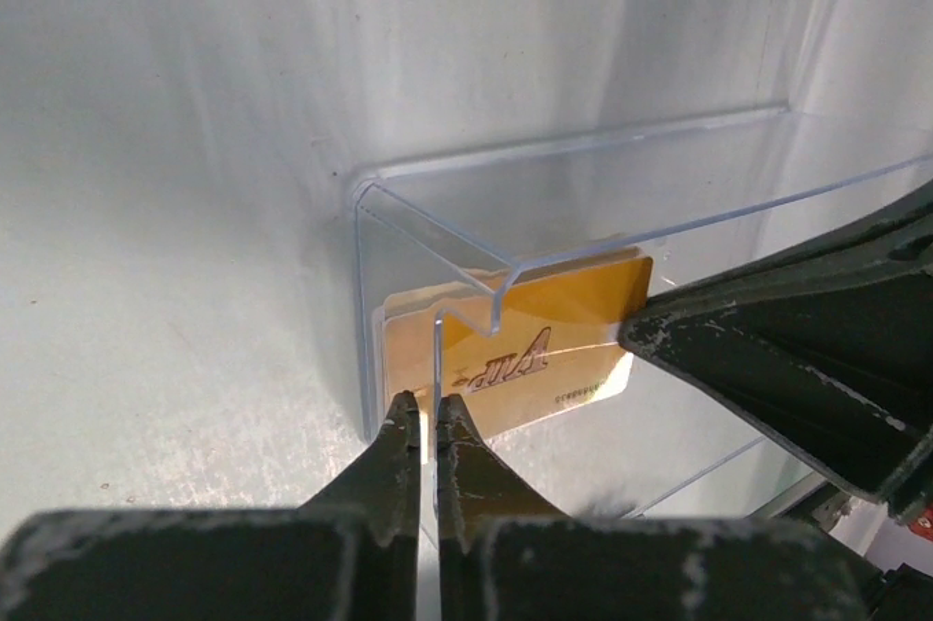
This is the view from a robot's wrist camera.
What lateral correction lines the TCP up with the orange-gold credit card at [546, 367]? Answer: Estimate: 3.4cm to the right.
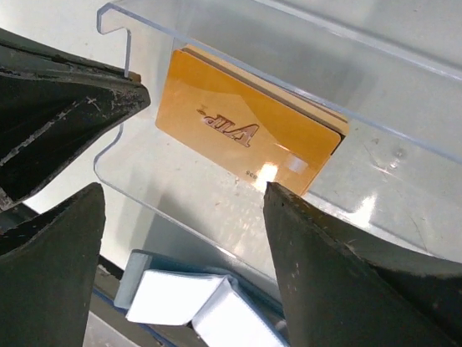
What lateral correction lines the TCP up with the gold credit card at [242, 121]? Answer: Estimate: 2.9cm to the right.
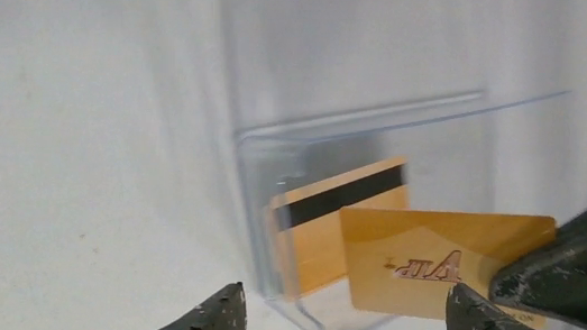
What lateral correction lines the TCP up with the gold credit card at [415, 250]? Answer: Estimate: 2.8cm to the right.
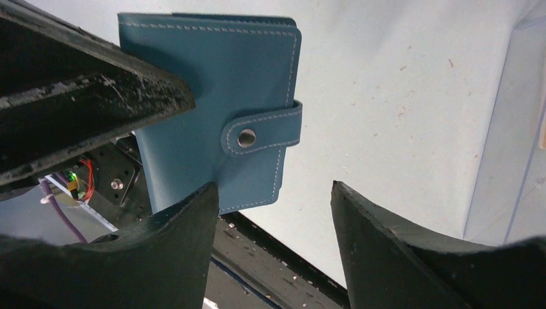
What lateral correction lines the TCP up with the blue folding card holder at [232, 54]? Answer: Estimate: 1.8cm to the left.
